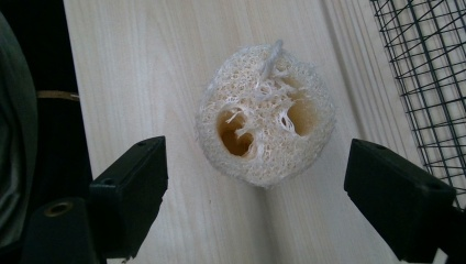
the loofah sponge width (real): 57 mm
